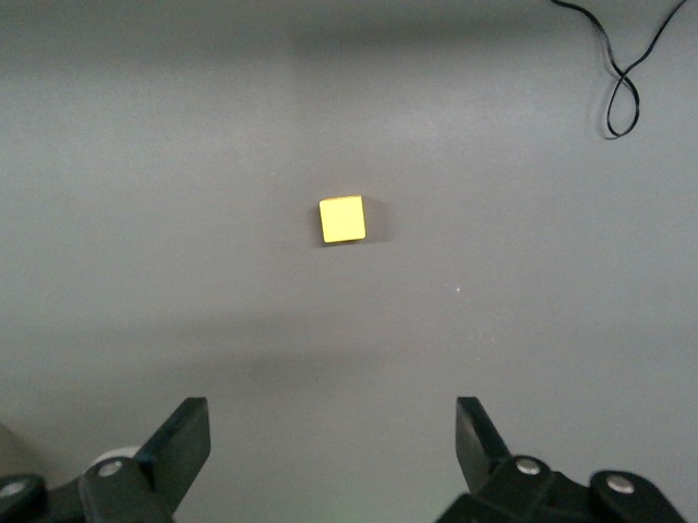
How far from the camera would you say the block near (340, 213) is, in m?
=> 0.514 m
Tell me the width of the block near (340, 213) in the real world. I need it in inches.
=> 2.0 in
